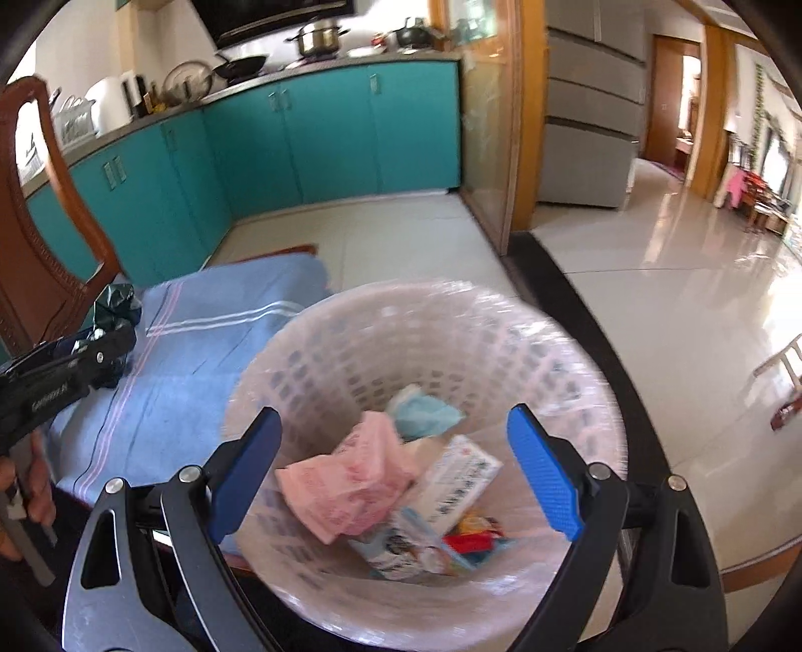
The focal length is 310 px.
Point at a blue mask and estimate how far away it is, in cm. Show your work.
Position in the image: (426, 412)
Opposite edges: (398, 392), (440, 435)
Size in pixels = √((440 - 398)² + (435 - 392)²) = 60 px
Actual size ≈ 6.6 cm
Depth = focal length · actual size / size in pixels = 310 · 6.6 / 60 = 34.1 cm
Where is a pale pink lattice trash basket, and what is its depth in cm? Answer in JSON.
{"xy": [577, 351], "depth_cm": 21.6}
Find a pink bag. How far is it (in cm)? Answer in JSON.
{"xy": [351, 477], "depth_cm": 21.8}
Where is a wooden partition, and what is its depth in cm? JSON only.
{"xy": [491, 126], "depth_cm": 95.8}
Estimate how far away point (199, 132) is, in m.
1.05
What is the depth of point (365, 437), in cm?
26.6
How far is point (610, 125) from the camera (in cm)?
106.8
